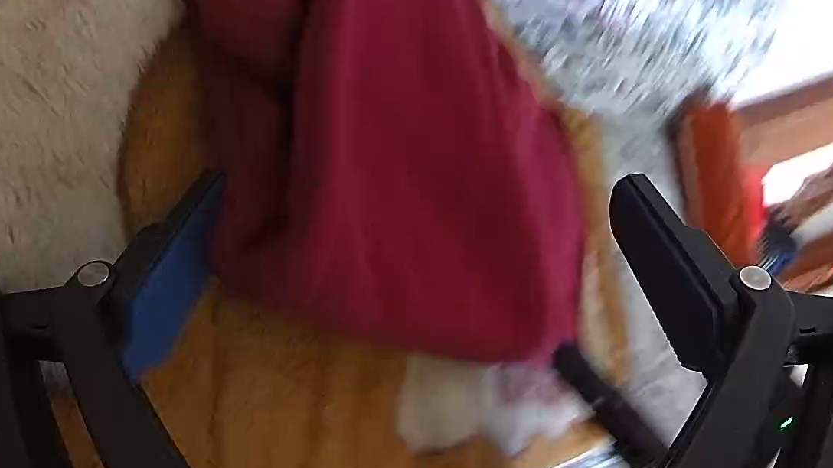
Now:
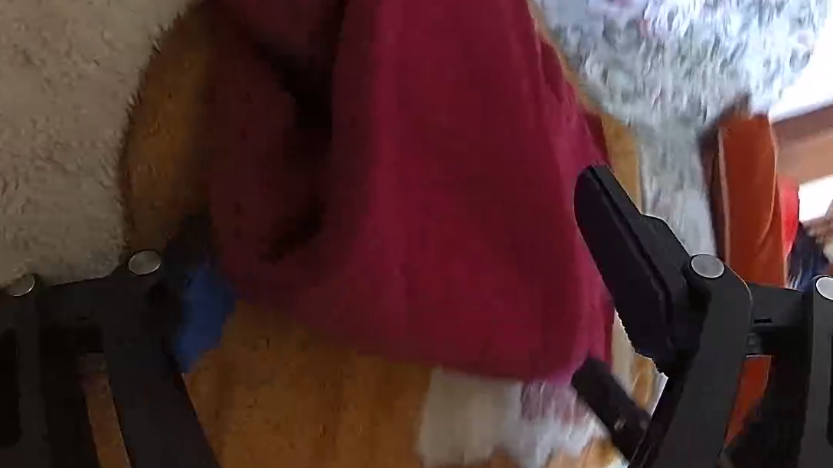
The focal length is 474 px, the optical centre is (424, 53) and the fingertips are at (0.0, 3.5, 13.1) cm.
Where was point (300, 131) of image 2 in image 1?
[273, 139]
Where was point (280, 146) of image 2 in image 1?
[263, 152]
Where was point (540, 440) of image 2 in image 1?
[519, 422]
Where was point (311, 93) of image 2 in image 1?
[282, 104]
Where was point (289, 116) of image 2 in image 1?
[271, 125]
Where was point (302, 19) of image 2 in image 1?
[270, 36]
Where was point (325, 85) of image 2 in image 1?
[290, 92]
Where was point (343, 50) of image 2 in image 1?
[307, 64]
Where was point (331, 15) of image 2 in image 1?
[295, 30]
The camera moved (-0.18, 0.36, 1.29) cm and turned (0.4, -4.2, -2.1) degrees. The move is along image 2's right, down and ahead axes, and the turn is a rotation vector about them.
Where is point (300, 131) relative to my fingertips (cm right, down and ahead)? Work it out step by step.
Same point in image 1: (273, 139)
Lens distortion: small
Corrected for the turn = (273, 139) rotated by (-0.4, 4.2, 2.1) degrees = (307, 136)
Disparity in x = 307 - 300 = 7 px, too small to triangulate
Depth by eye ≈ 11.8 cm
Right of the camera = (x - centre x) × depth / focal length = (300 - 424) × 11.8 / 474 = -3.1 cm
Down from the camera = (y - centre y) × depth / focal length = (131 - 53) × 11.8 / 474 = 1.9 cm
Offset = (right, down, depth) - fingertips = (-3.1, 1.9, 11.8) - (0.0, 3.5, 13.1) = (-3.1, -1.6, -1.3) cm
Between the fingers? maybe
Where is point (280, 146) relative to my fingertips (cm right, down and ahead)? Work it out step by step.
Same point in image 1: (263, 152)
Lens distortion: too large to triangulate
Depth by eye ≈ 11.1 cm
Right of the camera ≈ -3.5 cm
Down from the camera ≈ 2.3 cm
Offset = (right, down, depth) - fingertips = (-3.5, 2.3, 11.1) - (0.0, 3.5, 13.1) = (-3.5, -1.2, -2.0) cm
Between the fingers? maybe
